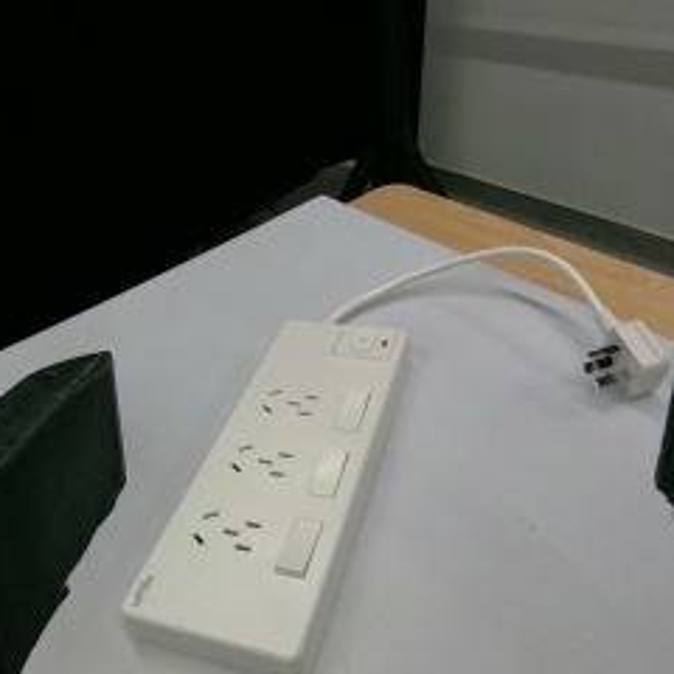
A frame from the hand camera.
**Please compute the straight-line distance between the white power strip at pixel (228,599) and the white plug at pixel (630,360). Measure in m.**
0.245 meters.

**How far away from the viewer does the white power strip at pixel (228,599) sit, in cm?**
26.4 centimeters.

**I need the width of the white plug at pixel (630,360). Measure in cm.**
3.9 centimeters.

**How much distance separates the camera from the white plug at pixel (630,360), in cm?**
33.8 centimeters.

